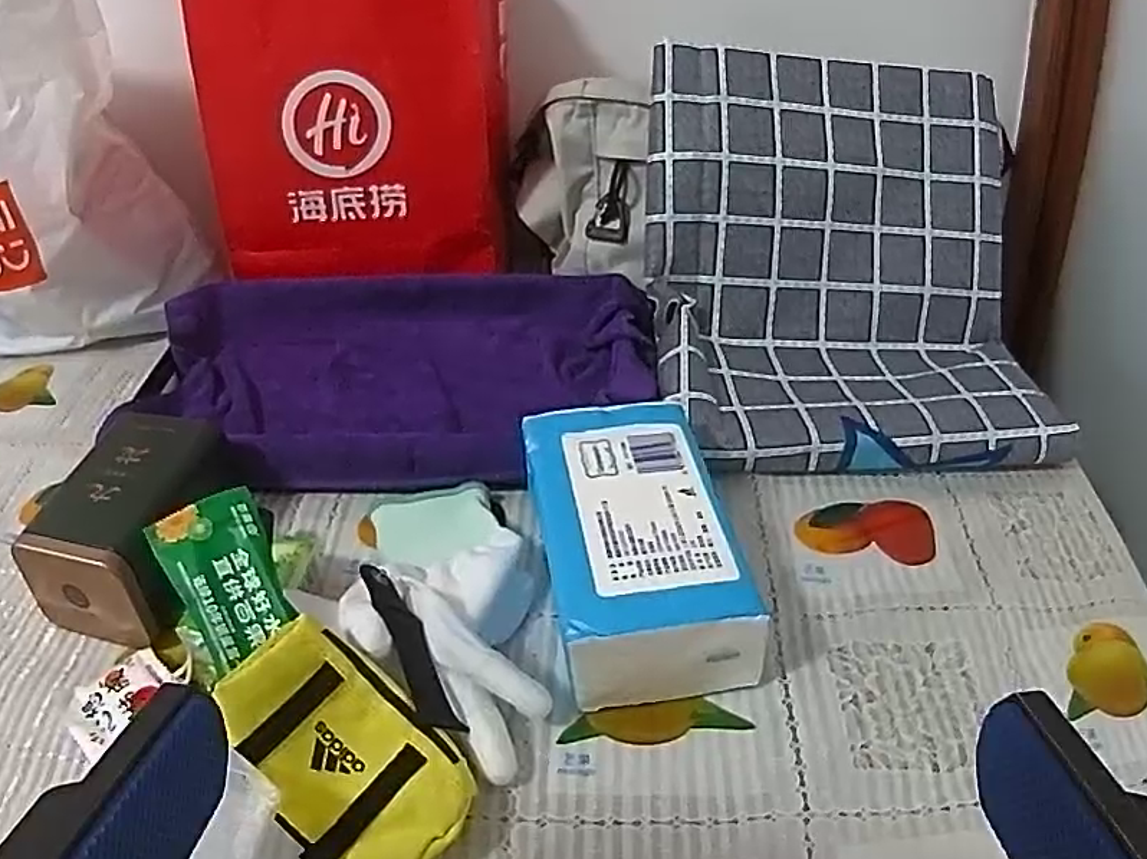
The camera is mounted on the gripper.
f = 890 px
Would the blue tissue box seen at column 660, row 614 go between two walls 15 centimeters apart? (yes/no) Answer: yes
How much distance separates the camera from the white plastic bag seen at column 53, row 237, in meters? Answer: 0.559 meters
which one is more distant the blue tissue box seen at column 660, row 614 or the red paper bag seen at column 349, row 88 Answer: the red paper bag
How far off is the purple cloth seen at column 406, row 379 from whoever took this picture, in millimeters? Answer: 606 millimeters
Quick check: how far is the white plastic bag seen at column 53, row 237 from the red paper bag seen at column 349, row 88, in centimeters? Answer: 25.2 centimeters
